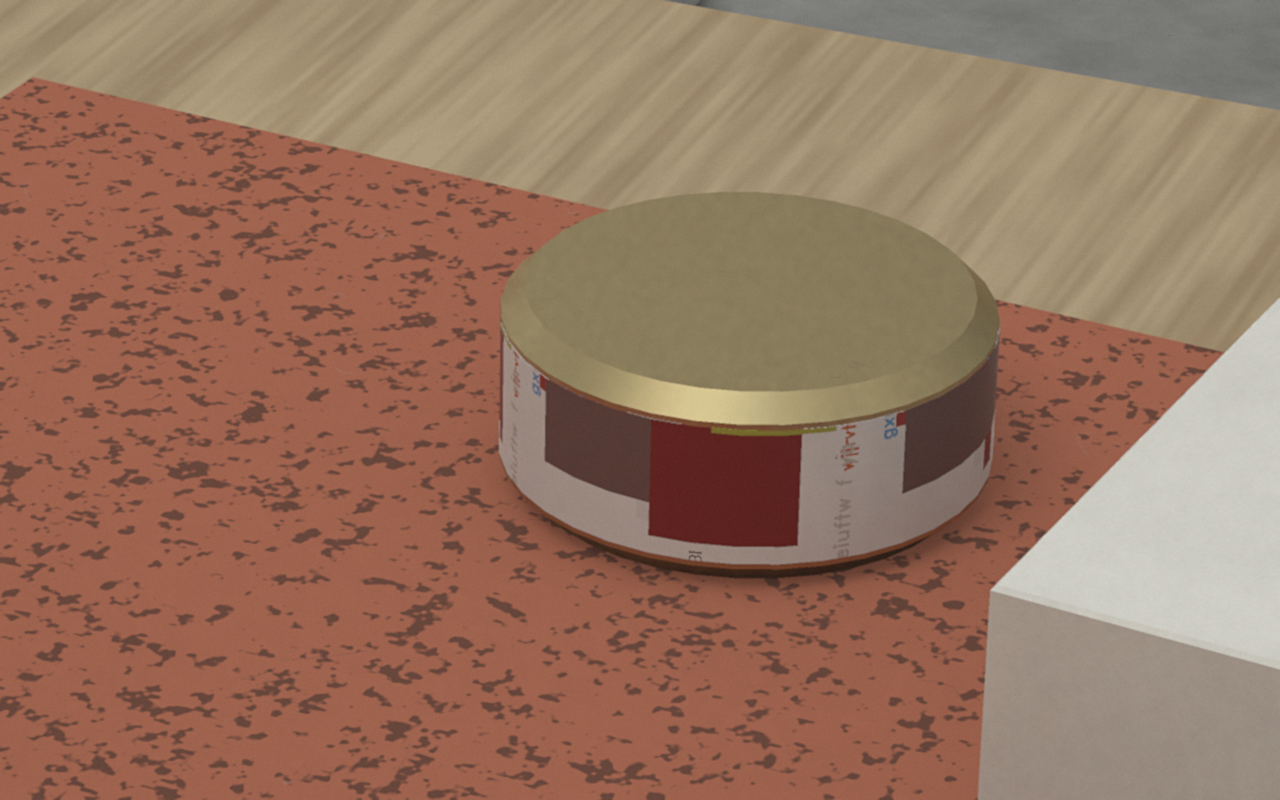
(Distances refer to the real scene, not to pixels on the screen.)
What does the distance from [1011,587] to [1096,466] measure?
138 mm

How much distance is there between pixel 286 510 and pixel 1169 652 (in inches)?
7.35

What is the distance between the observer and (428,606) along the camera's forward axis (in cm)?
88.5

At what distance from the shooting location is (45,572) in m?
0.893

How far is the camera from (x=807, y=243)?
930 millimetres

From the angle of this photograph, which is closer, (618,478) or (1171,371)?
(618,478)

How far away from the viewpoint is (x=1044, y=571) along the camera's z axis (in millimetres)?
803

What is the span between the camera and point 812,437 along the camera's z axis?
88.1 cm

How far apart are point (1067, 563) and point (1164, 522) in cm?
2.1

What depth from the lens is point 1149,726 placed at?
2.611 feet

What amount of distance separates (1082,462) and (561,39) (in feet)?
0.673

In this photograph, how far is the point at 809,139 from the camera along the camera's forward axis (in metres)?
1.057

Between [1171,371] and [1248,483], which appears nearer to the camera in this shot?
[1248,483]

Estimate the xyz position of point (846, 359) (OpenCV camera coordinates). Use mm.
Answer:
(34, -7, 891)

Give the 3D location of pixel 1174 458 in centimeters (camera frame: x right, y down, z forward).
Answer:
(8.3, 0.9, 83.6)

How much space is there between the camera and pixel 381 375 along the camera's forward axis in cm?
95.9

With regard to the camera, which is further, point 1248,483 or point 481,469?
point 481,469
